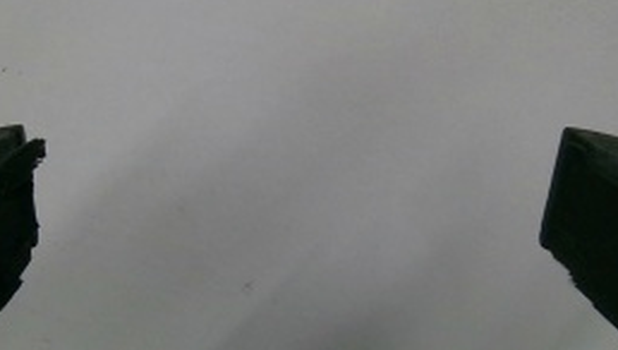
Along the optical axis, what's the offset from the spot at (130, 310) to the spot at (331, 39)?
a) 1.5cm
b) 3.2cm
b) 3.2cm
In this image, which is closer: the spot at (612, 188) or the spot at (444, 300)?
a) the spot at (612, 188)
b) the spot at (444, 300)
a) the spot at (612, 188)
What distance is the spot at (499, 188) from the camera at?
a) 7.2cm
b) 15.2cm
b) 15.2cm
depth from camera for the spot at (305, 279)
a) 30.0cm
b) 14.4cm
b) 14.4cm
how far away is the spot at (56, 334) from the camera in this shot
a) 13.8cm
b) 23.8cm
a) 13.8cm
